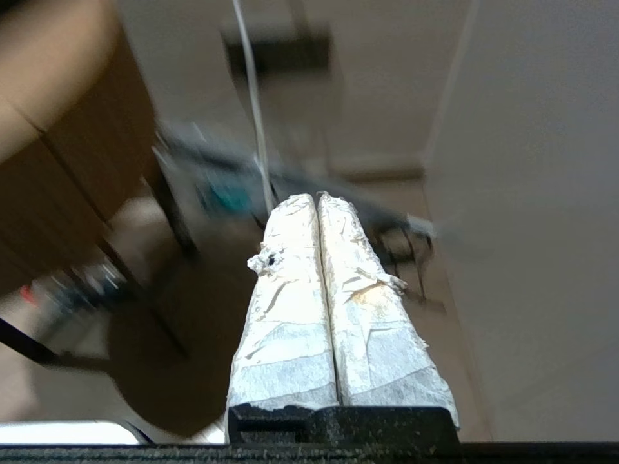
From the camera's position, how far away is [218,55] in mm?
696

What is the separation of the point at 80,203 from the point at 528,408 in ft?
1.998

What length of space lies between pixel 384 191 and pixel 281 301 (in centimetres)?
84.7

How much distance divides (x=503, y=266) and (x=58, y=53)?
585 mm

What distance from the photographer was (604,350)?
429 mm

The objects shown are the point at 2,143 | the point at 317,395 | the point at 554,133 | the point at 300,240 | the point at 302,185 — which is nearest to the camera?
the point at 317,395

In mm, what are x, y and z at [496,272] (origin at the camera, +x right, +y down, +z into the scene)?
(267, 59, 613)

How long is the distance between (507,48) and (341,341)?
572 millimetres

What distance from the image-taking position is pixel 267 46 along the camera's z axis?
2.191ft

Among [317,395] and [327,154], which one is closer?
[317,395]

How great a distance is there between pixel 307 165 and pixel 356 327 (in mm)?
852

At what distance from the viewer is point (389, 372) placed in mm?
77

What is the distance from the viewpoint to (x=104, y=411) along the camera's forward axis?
722mm

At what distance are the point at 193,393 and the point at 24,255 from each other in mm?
477

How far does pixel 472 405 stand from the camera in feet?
2.277

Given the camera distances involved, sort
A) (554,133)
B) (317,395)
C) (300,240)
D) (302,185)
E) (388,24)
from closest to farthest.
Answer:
(317,395)
(300,240)
(554,133)
(388,24)
(302,185)

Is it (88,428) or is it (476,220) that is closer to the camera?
(88,428)

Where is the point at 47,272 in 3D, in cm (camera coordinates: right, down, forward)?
(-25.8, 4.0, 38.4)

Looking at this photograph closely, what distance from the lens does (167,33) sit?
661mm

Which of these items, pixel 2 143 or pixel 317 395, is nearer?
pixel 317 395

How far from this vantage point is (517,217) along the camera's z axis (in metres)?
0.559

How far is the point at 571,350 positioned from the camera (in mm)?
478

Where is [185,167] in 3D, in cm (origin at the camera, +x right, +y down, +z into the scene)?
(-27.0, -13.8, 86.9)
